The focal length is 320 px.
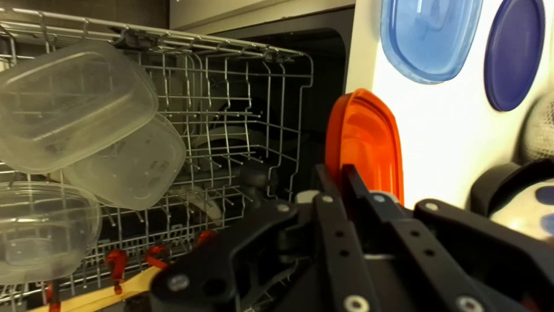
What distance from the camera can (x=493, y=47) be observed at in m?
0.450

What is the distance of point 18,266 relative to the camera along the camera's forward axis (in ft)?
1.540

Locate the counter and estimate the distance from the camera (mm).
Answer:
(437, 138), 426 mm

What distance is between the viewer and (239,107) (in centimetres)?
67.5

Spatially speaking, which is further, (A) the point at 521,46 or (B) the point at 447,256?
(A) the point at 521,46

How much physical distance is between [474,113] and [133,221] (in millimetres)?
620

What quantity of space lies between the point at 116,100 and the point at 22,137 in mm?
121

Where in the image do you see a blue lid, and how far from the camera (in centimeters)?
(428, 39), 35.6 centimeters

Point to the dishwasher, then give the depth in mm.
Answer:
(344, 26), 412 mm

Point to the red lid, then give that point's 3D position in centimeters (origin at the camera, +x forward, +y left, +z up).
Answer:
(372, 130), at (22.9, -6.7, 1.9)

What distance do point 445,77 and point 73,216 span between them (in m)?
0.568

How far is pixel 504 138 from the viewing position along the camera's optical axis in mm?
556

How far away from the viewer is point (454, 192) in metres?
0.490

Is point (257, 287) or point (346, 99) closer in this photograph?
point (257, 287)

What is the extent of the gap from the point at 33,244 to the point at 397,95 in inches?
21.74

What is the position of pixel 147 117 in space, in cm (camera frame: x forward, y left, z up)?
(49.2, 20.4, 6.1)

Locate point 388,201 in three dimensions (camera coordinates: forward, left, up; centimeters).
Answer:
(12.8, -4.4, -1.8)

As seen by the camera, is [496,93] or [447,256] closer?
[447,256]

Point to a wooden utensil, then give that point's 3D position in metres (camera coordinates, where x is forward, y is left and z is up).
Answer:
[134,283], at (0.584, 0.266, -0.233)

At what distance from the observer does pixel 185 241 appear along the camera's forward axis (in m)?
0.675

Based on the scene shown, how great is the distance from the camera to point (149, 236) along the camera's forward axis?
0.616 m

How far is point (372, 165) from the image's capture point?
0.756 feet

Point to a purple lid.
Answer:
(515, 56)
